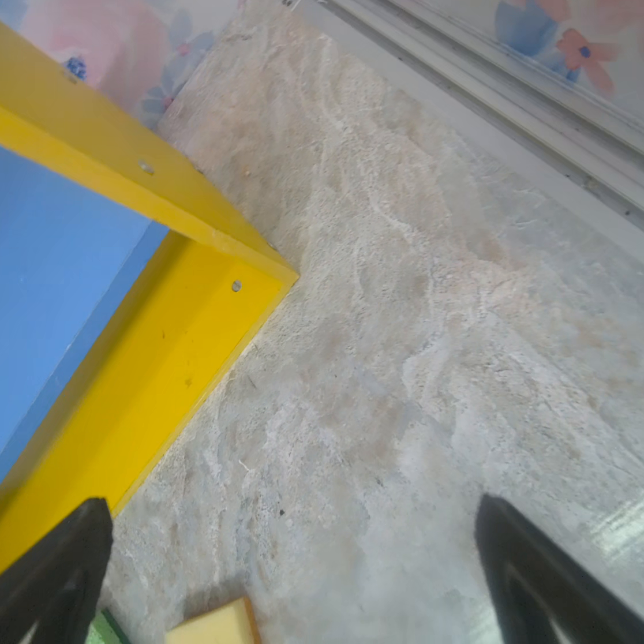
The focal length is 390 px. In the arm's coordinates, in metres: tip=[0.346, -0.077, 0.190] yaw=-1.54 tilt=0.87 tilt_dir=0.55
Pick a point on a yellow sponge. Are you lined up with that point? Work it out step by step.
Yellow sponge: at (236, 616)
Going straight down, the gripper lands at: (432, 448)
Error right in the image ≈ -0.135 m
Error up in the image ≈ -0.106 m
Image right, in the arm's axes = (cos(yaw), sin(yaw)) = (cos(-1.54), sin(-1.54)) = (0.031, -1.000)
Image up, in the arm's axes = (-sin(yaw), cos(yaw)) = (1.000, 0.031)
Move = error right × image right + error up × image up = -0.135 × (0.031, -1.000) + (-0.106) × (1.000, 0.031) = (-0.110, 0.132) m
Target = tip + move = (0.346, -0.077) + (-0.110, 0.132) = (0.236, 0.055) m
Length of the move = √((-0.110)² + 0.132²) = 0.172 m
Lined up (within 0.02 m)? 0.172 ≥ 0.02, so no
